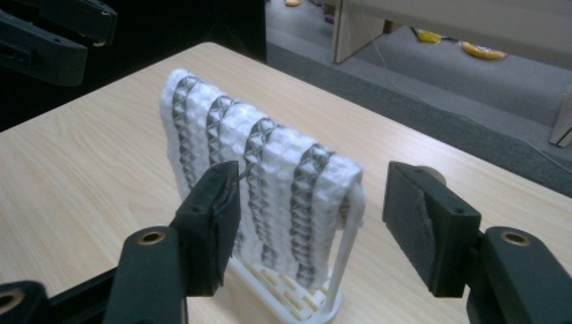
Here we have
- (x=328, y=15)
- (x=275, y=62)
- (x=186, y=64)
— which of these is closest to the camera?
(x=186, y=64)

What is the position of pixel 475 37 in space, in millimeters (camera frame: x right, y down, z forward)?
(839, -551, 1285)

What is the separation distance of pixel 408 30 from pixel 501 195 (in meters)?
2.091

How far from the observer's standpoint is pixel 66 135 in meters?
0.452

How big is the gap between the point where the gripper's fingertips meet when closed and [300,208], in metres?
0.050

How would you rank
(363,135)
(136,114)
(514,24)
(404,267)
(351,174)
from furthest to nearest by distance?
(514,24)
(136,114)
(363,135)
(404,267)
(351,174)

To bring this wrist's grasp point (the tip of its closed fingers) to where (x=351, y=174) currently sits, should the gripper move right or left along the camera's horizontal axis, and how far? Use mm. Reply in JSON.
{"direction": "right", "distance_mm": 22}

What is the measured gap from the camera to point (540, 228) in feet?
1.085

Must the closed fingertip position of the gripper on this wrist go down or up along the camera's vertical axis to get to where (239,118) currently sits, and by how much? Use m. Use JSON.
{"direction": "up", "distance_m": 0.031}

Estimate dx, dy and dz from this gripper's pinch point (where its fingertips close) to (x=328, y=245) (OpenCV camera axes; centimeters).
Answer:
(1.8, 4.6, 7.2)

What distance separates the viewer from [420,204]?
0.254 ft

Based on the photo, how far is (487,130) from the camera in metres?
1.377

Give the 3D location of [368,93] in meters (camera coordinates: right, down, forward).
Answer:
(0.453, -0.369, 1.592)

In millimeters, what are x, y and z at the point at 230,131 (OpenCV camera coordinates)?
(-31, -17, 167)

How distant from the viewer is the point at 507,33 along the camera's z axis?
47.19 inches

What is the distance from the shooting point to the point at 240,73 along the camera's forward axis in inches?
22.36

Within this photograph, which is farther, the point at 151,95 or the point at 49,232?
the point at 151,95

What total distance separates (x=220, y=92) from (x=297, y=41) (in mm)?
2003

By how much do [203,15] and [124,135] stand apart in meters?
1.159

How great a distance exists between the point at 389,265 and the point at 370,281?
0.028 metres

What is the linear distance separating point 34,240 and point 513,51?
1631 mm

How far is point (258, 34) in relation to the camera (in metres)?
1.498

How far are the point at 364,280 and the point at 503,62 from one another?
6.888 ft

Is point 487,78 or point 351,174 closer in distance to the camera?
point 351,174

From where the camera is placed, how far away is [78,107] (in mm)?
503

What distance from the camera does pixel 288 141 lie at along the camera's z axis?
0.487 ft

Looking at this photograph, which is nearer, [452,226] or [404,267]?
[452,226]
